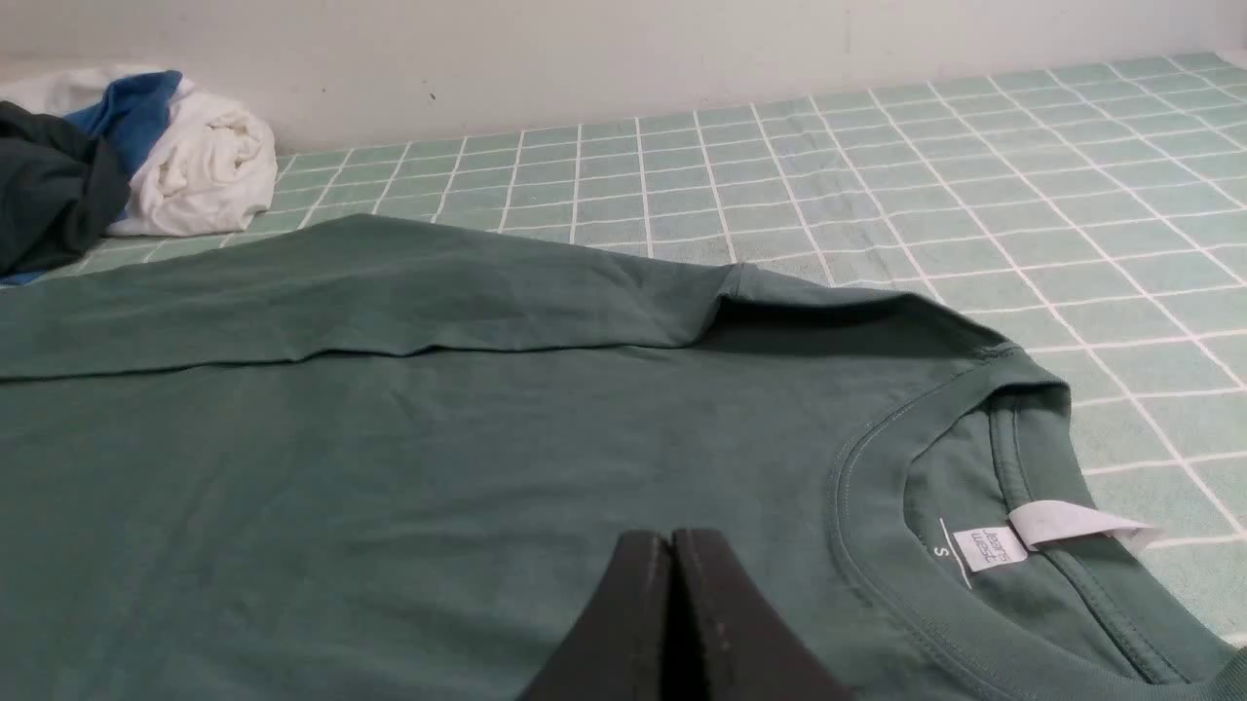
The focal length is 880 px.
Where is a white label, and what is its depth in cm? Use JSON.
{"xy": [994, 548], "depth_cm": 31.2}
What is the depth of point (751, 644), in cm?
8.5
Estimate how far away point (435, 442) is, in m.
0.396
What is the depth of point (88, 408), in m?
0.431
